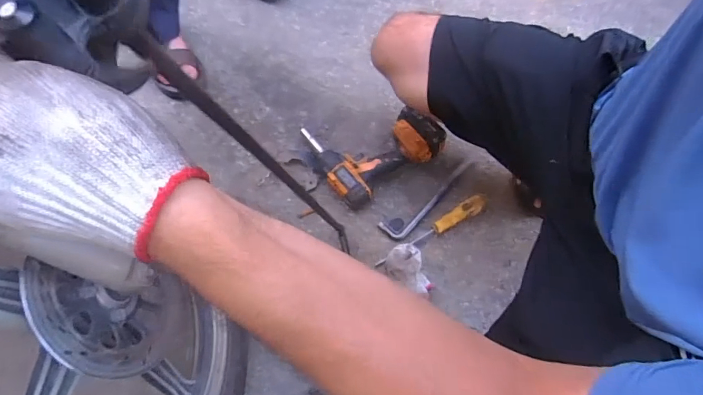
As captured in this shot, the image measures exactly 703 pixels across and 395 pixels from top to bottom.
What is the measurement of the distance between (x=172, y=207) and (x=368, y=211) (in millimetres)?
698

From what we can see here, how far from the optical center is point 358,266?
0.777ft

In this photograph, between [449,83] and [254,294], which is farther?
[449,83]

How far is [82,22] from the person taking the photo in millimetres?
187

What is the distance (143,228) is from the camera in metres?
0.163

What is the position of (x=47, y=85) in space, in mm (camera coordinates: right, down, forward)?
(-112, -41, 153)

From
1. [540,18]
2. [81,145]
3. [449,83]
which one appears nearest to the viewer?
[81,145]

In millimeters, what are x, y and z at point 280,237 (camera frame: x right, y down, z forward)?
(-36, 21, 212)

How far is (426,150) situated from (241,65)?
0.500 m

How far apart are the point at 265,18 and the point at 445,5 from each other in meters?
0.449

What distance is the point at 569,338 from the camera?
413 millimetres

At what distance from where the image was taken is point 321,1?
1.047 m

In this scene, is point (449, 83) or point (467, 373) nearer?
point (467, 373)

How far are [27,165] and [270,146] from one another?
78.7cm

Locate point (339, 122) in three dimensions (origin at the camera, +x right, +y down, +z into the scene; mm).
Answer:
(-28, -166, 927)

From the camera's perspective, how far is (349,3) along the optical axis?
1049 millimetres

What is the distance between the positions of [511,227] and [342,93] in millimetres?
471

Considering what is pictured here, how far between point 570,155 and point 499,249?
33.5 cm

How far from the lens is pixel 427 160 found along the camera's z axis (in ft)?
2.810

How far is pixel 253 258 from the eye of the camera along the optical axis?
18.4 centimetres

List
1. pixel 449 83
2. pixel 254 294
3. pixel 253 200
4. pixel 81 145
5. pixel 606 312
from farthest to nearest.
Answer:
pixel 253 200, pixel 449 83, pixel 606 312, pixel 254 294, pixel 81 145

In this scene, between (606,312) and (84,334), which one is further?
(84,334)

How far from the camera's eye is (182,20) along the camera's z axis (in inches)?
42.05
